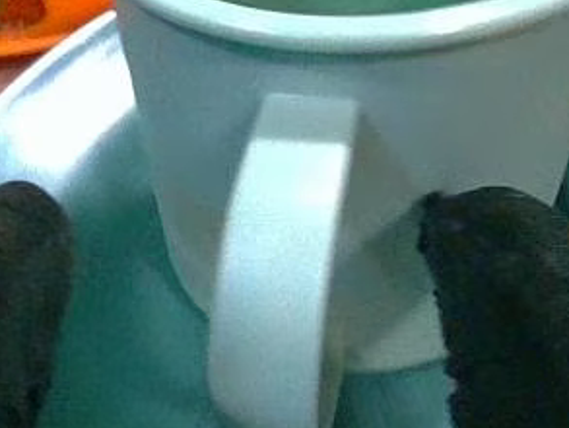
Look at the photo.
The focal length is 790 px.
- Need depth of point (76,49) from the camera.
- 7.0 inches
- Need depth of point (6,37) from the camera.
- 8.5 inches
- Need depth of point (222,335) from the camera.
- 3.4 inches
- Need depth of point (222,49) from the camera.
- 3.8 inches
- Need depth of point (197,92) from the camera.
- 4.1 inches
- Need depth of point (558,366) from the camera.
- 2.8 inches
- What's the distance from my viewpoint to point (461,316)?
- 3.8 inches
